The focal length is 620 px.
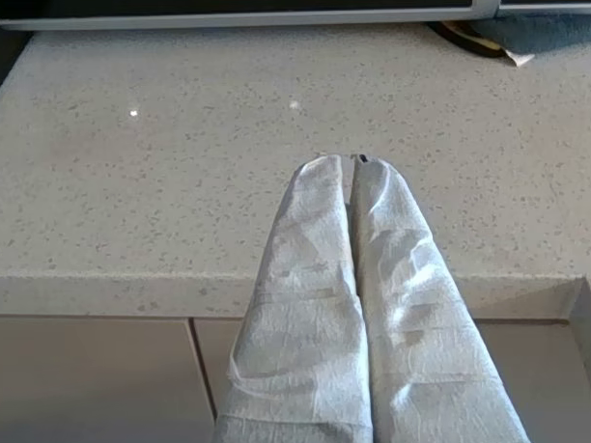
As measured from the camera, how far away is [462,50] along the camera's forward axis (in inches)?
19.51

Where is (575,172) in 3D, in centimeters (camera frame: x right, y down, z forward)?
(18.0, -3.2, 40.1)

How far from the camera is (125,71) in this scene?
0.485 m

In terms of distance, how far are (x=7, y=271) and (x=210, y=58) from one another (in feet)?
0.771

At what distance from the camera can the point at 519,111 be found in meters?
0.444

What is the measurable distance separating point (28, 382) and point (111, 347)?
8.0 centimetres

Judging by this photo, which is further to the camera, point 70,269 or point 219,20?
point 219,20

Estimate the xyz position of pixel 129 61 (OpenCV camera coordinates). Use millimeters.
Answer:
(-134, -129, 496)

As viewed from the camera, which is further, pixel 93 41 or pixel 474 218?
pixel 93 41

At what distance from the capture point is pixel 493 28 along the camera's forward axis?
0.490 metres

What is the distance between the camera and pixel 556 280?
0.347 metres

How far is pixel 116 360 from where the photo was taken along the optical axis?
1.326 ft

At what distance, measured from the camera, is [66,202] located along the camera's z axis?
0.390m

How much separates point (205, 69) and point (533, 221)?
269 mm

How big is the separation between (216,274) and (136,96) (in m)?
0.184

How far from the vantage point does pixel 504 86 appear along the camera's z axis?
46.3 cm

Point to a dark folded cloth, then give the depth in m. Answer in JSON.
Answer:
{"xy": [561, 31], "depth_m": 0.497}
